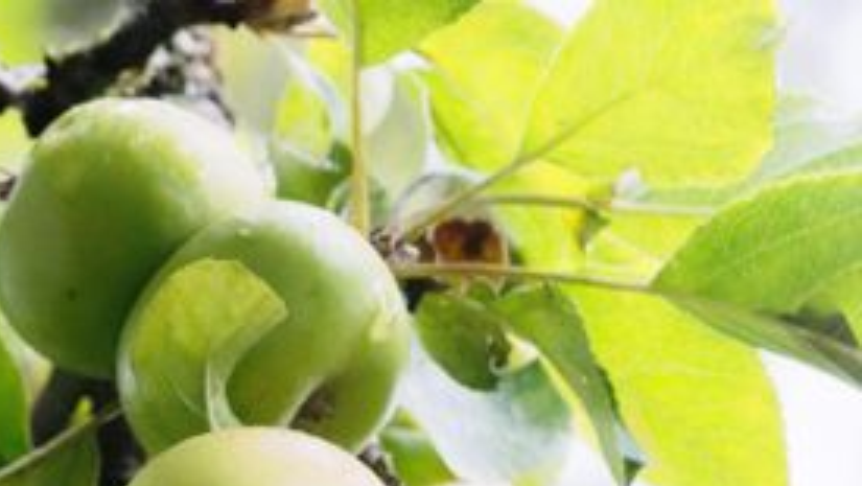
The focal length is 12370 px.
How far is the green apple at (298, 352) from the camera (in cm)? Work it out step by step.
Endpoints: (120, 332), (412, 332)
True span ≈ 4.8 cm
Span in the image = 412 - 120 = 292 px
Distance from the camera = focal length · true span / span in the image = 12370 · 4.8 / 292 = 203.3 cm
